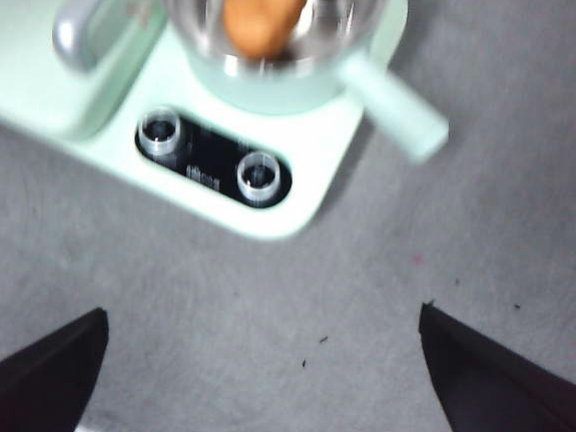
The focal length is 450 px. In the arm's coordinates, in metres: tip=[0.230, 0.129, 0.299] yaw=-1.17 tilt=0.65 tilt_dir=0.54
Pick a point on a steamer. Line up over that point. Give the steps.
Steamer: at (280, 74)
Where the gripper would land: (293, 332)
Offset right in the image ≈ -0.003 m
Offset up in the image ≈ 0.159 m
Image right, in the arm's axes = (cos(yaw), sin(yaw)) = (cos(-1.17), sin(-1.17)) = (0.390, -0.921)
Image up, in the arm's axes = (-sin(yaw), cos(yaw)) = (0.921, 0.390)
Move = offset right * image right + offset up * image up = -0.003 * (0.390, -0.921) + 0.159 * (0.921, 0.390) = (0.145, 0.065) m
Goal = tip + move = (0.230, 0.129) + (0.145, 0.065) = (0.375, 0.194) m
Distance to move = sqrt(0.145^2 + 0.065^2) = 0.159 m
Lined up already (within 0.02 m)? 0.159 >= 0.02, so no
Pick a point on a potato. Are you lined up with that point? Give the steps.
Potato: at (264, 12)
Where the gripper would land: (293, 332)
Offset right in the image ≈ -0.014 m
Offset up in the image ≈ 0.201 m
Image right, in the arm's axes = (cos(yaw), sin(yaw)) = (cos(-1.17), sin(-1.17)) = (0.390, -0.921)
Image up, in the arm's axes = (-sin(yaw), cos(yaw)) = (0.921, 0.390)
Move = offset right * image right + offset up * image up = -0.014 * (0.390, -0.921) + 0.201 * (0.921, 0.390) = (0.180, 0.091) m
Goal = tip + move = (0.230, 0.129) + (0.180, 0.091) = (0.410, 0.220) m
Distance to move = sqrt(0.180^2 + 0.091^2) = 0.202 m
Lined up (within 0.02 m)? 0.202 >= 0.02, so no
